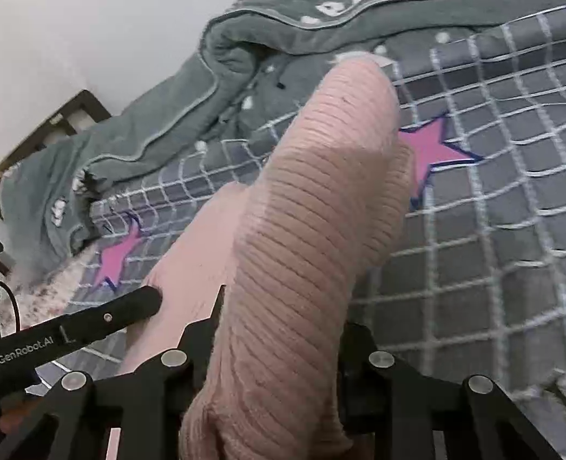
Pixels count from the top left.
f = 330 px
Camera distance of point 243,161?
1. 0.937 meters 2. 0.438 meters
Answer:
2.
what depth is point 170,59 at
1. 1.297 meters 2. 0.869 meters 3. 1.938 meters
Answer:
2.
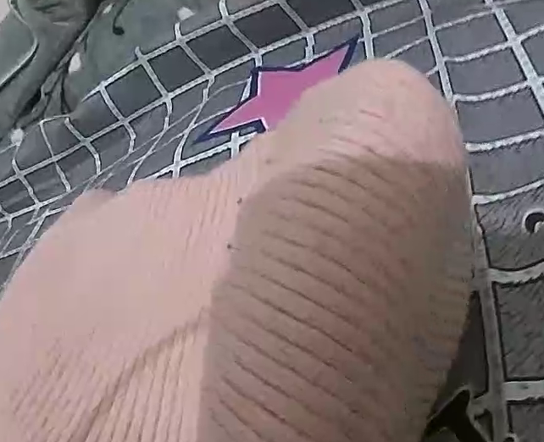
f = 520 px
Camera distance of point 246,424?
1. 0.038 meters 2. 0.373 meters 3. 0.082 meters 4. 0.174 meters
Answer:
3.
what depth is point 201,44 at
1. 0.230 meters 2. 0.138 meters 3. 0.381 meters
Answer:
3.
